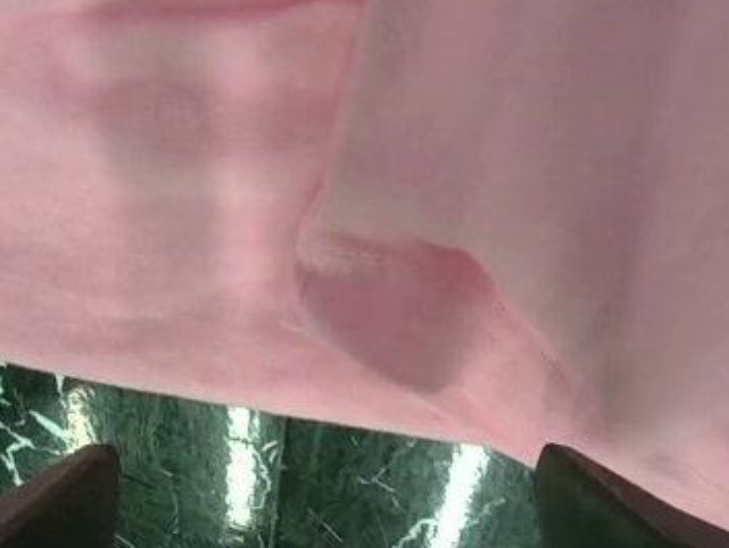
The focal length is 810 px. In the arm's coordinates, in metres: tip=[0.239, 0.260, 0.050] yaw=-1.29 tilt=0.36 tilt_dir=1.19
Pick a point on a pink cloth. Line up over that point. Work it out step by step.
Pink cloth: pixel (585, 154)
Spot straight below the gripper: (368, 360)
Gap right in the picture ≈ 0.036 m
Gap up in the picture ≈ 0.053 m
Picture right, in the arm's axes = (cos(yaw), sin(yaw)) = (cos(-1.29), sin(-1.29)) = (0.277, -0.961)
Picture up, in the arm's axes = (-sin(yaw), cos(yaw)) = (0.961, 0.277)
Move = gap right * picture right + gap up * picture up = 0.036 * (0.277, -0.961) + 0.053 * (0.961, 0.277) = (0.061, -0.020) m
New position = tip + move = (0.239, 0.260) + (0.061, -0.020) = (0.300, 0.240) m
Distance to move = sqrt(0.061^2 + (-0.020)^2) = 0.064 m
Lined up before the move (within 0.02 m)? 0.064 >= 0.02, so no
